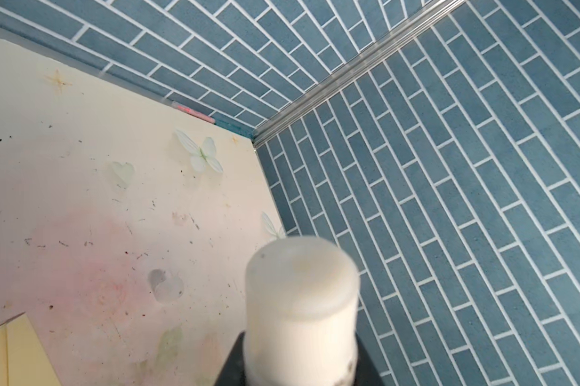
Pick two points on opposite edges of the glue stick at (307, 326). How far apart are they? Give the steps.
Physical span ~ 2.2 cm
Opposite edges: (246, 325), (355, 328)
Span in the image = sqrt((355 - 246)**2 + (328 - 325)**2) = 109 px
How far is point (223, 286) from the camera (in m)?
0.496
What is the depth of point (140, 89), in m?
0.568
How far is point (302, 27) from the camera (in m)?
0.615
